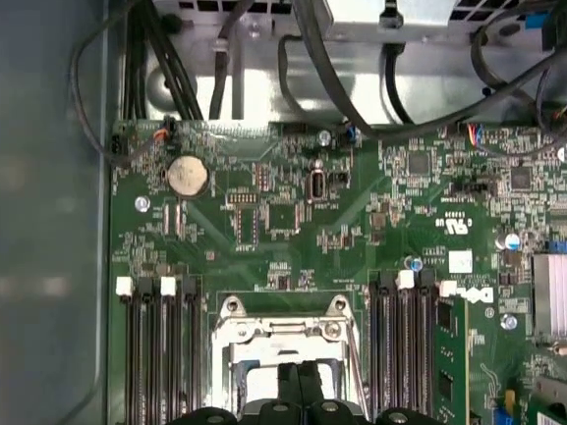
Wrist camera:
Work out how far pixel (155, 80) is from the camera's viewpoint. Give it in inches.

8.7

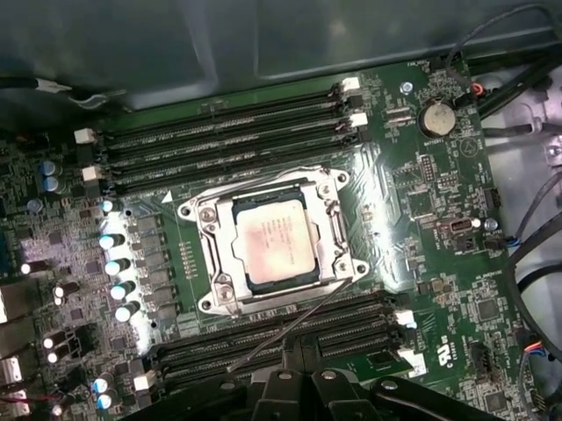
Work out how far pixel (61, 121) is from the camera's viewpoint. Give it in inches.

7.7

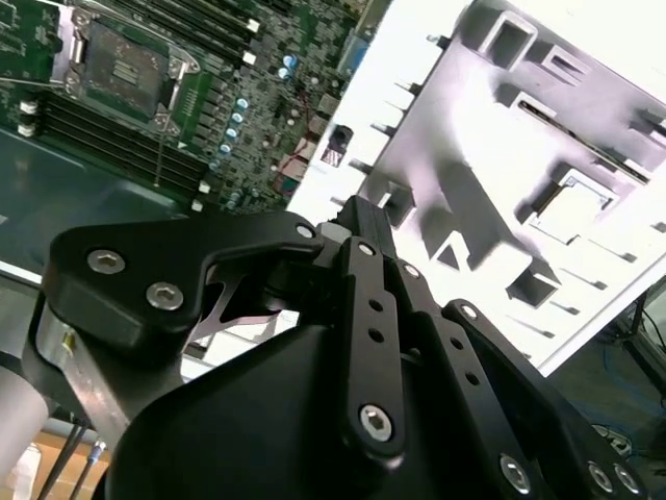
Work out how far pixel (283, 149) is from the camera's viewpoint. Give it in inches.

13.7

